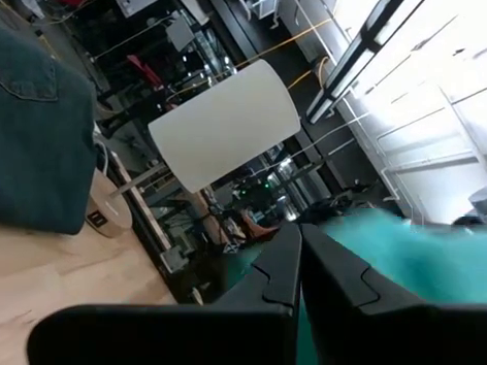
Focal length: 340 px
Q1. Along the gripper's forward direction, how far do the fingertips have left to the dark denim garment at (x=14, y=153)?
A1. 0.26 metres

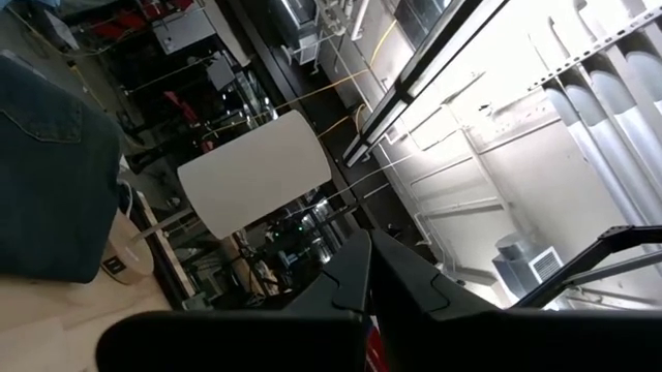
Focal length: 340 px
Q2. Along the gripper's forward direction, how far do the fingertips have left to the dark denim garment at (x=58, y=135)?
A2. 0.29 metres

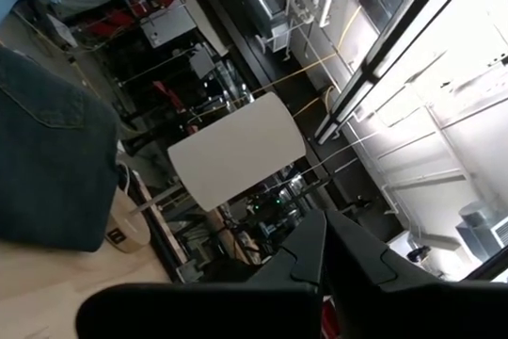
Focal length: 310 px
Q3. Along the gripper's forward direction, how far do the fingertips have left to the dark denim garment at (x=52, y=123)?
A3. 0.28 metres

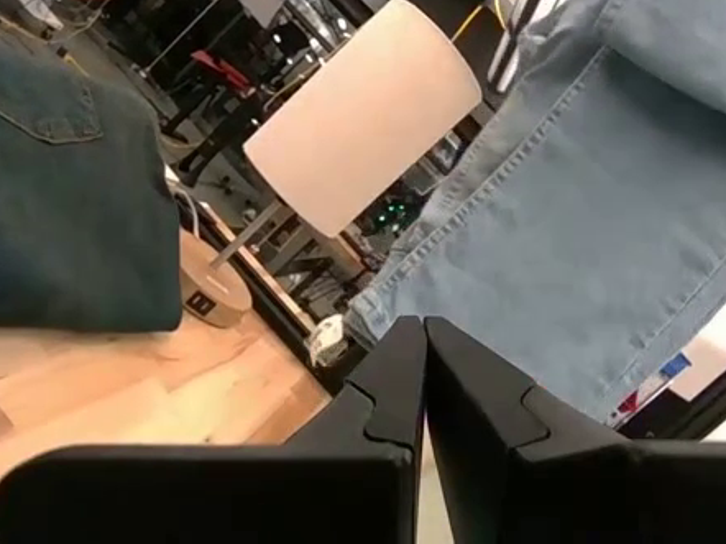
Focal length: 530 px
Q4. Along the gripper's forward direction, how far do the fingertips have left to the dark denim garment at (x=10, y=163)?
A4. 0.26 metres

